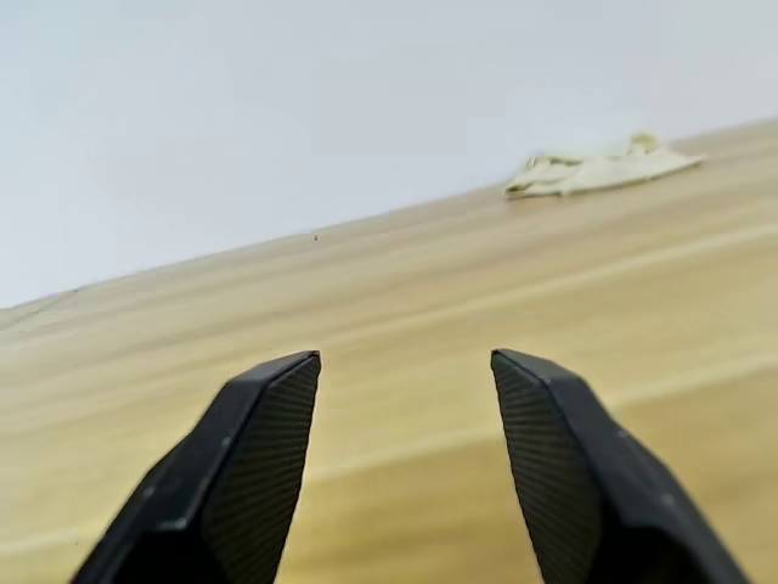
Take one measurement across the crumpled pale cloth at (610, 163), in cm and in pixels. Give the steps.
Physical size ≈ 23.2 cm
Endpoints: (508, 185), (674, 150)
Apparent size = √((674 - 508)² + (185 - 150)²) = 170 px
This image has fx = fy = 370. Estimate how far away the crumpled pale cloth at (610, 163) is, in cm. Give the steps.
Depth = focal length × physical size / apparent size = 370 × 23.2 / 170 = 50.5 cm
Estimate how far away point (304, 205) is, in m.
0.604
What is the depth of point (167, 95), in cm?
51.6
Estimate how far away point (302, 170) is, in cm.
58.3
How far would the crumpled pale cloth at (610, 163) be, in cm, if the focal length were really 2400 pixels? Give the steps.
Depth = focal length × physical size / apparent size = 2400 × 23.2 / 170 = 327.5 cm
